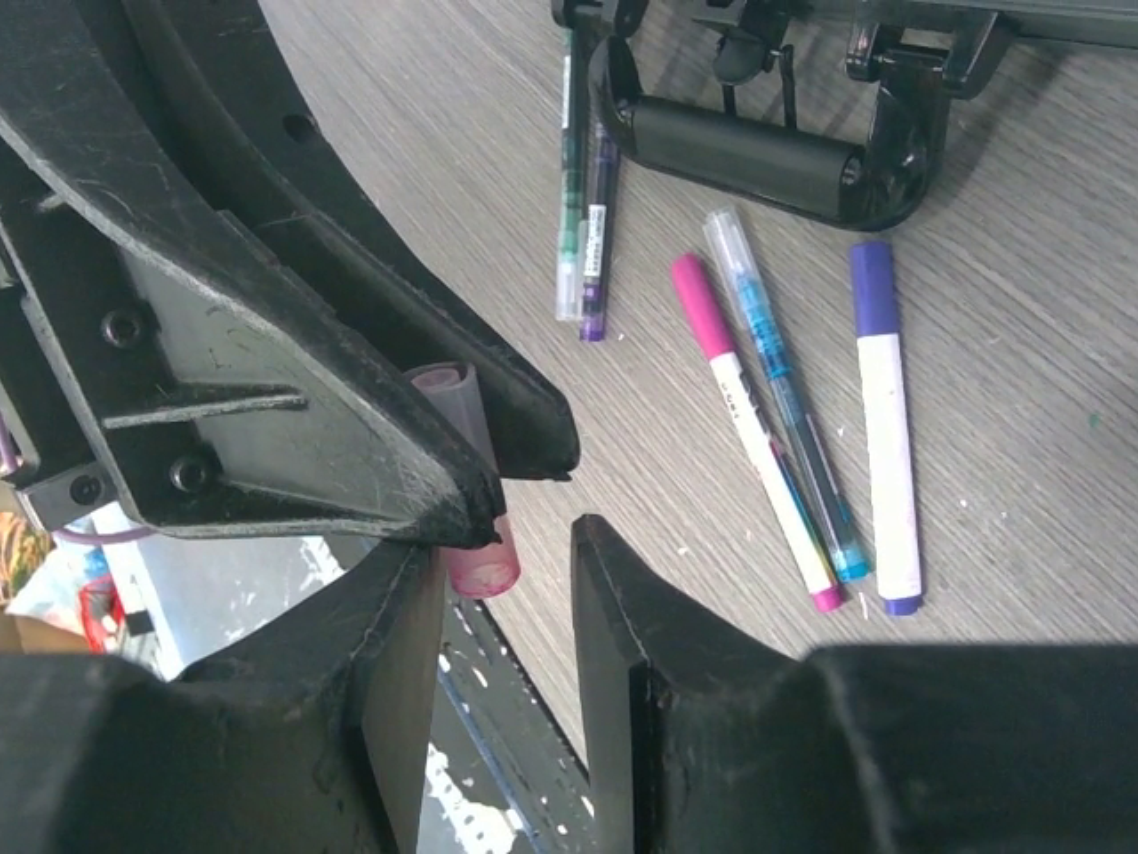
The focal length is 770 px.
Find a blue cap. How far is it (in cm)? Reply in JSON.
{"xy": [877, 321], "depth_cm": 24.6}
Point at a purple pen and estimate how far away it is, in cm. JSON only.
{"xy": [605, 159], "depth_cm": 32.1}
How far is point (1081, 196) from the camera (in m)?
0.21
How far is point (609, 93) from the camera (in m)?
0.29
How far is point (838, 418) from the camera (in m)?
0.27
